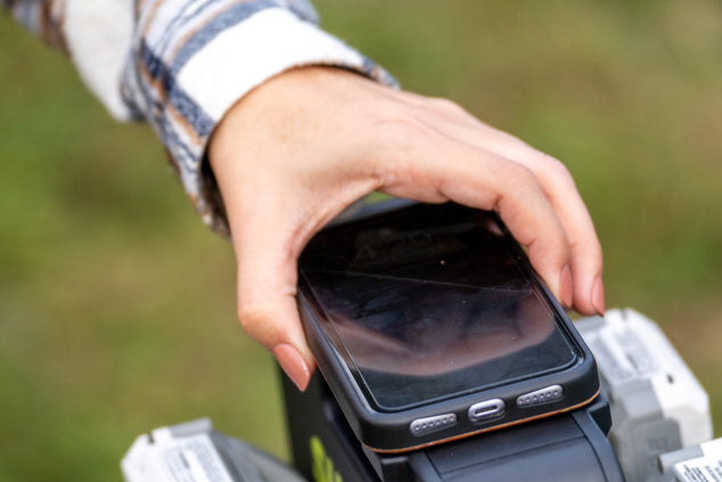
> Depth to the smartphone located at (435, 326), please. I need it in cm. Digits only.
60.1
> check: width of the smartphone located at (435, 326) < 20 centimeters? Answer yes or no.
Yes.
